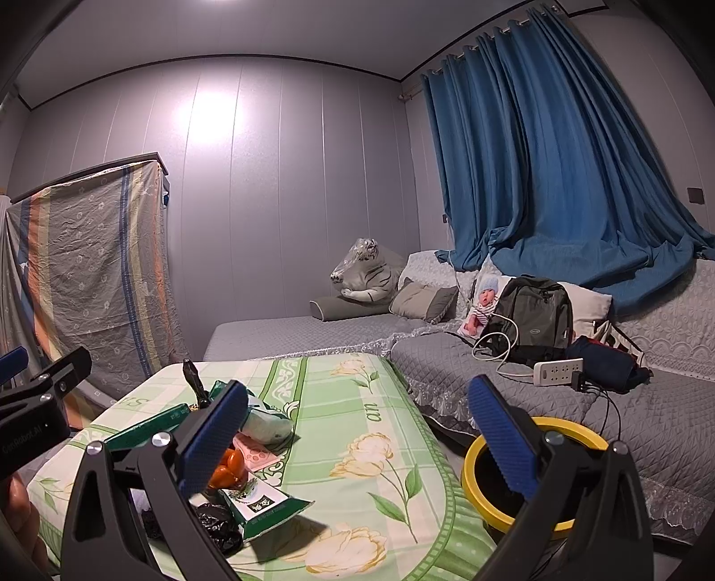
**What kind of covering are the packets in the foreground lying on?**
They are lying on a green and cream tablecloth with a floral pattern.

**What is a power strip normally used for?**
It is used to plug several electrical devices into one power supply.

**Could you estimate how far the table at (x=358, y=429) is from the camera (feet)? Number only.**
1.4

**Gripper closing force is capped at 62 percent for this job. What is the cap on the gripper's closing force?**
62 percent

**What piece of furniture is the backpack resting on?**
The grey sofa

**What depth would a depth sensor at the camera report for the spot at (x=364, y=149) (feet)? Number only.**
7.5

